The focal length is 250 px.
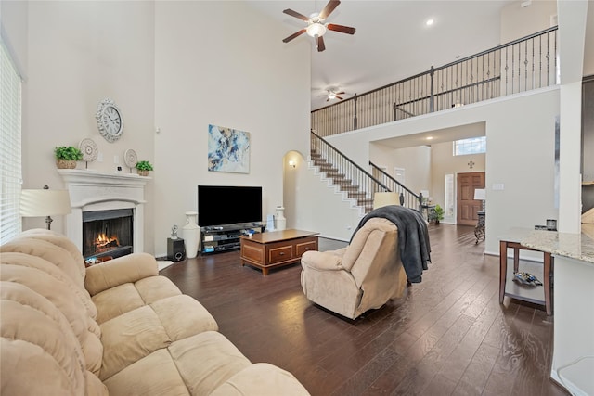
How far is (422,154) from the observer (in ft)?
33.4

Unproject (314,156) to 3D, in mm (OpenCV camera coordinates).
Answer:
(595, -1448, 8820)

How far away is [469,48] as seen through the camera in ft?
25.3

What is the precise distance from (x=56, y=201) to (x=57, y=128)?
1613mm

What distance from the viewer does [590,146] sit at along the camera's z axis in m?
4.29

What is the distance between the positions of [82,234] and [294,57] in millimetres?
6351

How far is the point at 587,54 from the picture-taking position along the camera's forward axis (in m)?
3.15

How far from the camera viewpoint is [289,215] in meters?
8.05

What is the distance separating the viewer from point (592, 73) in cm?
431

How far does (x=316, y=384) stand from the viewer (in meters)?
1.66

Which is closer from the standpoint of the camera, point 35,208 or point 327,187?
point 35,208

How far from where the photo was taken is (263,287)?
3.33m

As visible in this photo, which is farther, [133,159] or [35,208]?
[133,159]

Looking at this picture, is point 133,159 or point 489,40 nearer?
point 133,159

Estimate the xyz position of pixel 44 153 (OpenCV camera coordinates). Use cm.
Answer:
(-323, -57, 325)

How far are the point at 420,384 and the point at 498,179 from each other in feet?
15.9

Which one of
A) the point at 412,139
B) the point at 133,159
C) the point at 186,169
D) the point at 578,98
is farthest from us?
the point at 412,139

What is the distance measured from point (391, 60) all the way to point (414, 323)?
8.50 m

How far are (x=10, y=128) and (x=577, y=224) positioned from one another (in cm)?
526

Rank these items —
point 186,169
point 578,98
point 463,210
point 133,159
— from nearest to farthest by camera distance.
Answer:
point 578,98, point 133,159, point 186,169, point 463,210

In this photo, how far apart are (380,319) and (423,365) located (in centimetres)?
68

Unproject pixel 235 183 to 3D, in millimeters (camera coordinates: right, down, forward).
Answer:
(-1404, -338, 5789)

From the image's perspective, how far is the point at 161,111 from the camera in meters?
4.67
